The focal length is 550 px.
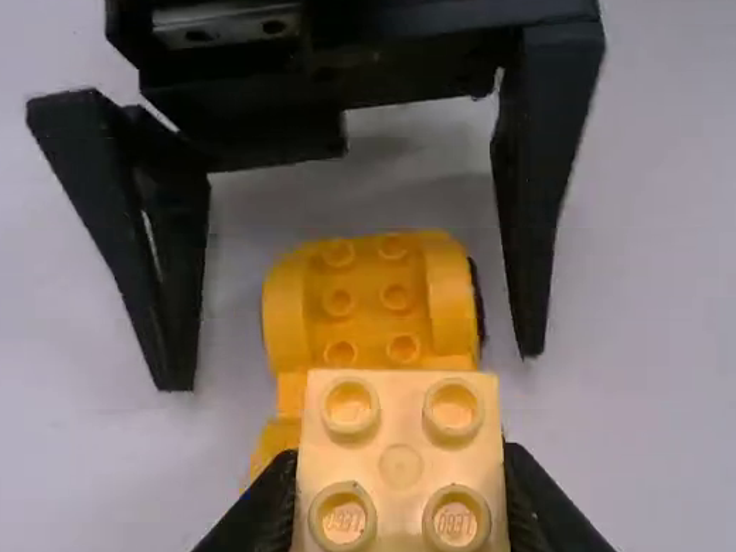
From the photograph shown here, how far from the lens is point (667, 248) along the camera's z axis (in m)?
0.179

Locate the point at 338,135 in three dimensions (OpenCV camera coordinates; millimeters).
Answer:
(-9, -44, 172)

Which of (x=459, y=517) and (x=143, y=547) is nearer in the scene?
(x=459, y=517)

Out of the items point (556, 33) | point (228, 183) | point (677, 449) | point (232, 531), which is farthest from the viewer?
point (228, 183)

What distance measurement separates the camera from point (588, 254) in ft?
0.594

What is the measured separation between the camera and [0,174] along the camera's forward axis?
0.773ft

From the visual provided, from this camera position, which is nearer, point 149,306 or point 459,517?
point 459,517

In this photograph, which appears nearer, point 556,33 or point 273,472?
point 273,472

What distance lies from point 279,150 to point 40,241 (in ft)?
0.346

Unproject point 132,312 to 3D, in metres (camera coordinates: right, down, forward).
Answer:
(-0.061, 0.009, 0.147)

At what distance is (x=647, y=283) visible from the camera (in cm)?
17.2

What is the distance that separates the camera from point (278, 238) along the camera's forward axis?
0.656ft

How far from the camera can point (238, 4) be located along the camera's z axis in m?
0.130

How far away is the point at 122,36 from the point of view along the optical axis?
0.458ft

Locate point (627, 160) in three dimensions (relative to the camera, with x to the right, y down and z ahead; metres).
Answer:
(0.097, -0.043, 0.200)

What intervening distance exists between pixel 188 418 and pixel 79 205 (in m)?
0.068

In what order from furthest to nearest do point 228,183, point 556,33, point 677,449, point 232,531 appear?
point 228,183
point 677,449
point 556,33
point 232,531

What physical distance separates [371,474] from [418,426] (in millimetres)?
10

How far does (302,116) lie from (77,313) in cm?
10.3

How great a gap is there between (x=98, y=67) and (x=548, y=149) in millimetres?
232

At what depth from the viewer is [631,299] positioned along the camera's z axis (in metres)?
0.170

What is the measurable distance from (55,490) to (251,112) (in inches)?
4.83

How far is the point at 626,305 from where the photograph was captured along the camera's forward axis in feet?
0.556
